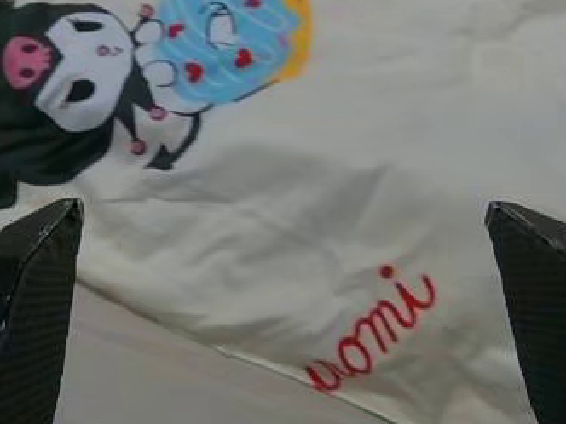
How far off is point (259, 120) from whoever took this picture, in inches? Roughly 16.6 inches from the viewpoint.
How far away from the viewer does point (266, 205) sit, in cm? It's about 40.5 centimeters away.
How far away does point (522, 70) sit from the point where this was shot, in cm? It's roughly 42.4 centimeters from the lens.
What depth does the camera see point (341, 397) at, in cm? 40.1 centimeters or so.
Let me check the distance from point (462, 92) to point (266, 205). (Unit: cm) Approximately 13.4 centimeters.
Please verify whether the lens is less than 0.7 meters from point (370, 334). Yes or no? yes
